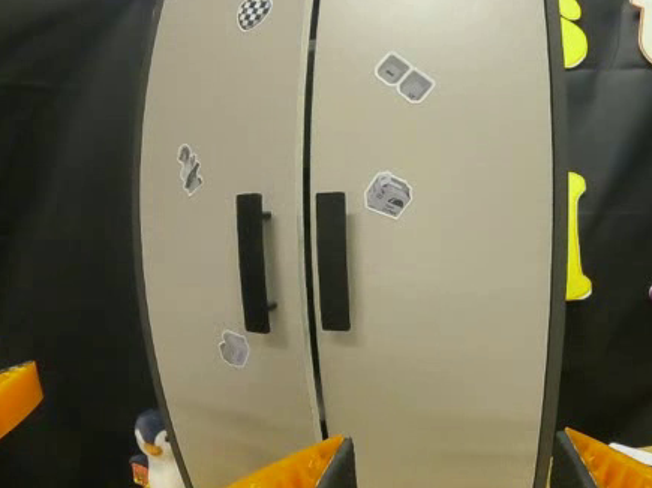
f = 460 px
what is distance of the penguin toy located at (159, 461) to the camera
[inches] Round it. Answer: 24 inches
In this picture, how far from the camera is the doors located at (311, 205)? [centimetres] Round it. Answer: 44 centimetres
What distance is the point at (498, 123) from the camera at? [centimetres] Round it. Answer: 40 centimetres
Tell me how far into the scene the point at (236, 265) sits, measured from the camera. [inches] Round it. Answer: 19 inches
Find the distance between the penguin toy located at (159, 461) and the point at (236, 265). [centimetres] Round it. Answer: 43 centimetres
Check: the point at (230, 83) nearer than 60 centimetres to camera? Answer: yes
